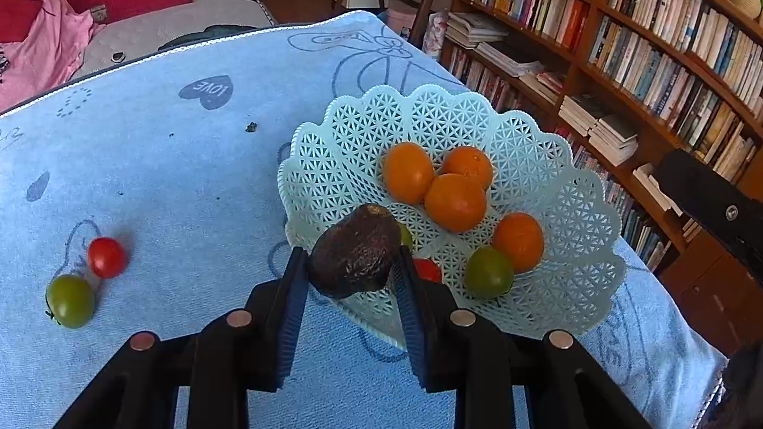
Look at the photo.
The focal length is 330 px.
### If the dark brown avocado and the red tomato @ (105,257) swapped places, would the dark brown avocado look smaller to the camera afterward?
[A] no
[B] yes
B

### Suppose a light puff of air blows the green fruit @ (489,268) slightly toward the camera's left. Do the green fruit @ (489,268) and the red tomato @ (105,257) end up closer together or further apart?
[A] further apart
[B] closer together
B

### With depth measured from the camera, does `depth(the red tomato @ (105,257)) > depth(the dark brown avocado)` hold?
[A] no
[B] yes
B

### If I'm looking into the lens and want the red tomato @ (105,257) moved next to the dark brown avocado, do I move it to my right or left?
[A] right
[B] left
B

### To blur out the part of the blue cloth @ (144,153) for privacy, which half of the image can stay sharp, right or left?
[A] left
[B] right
B

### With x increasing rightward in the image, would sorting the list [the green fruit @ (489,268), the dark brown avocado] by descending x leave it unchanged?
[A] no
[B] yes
B

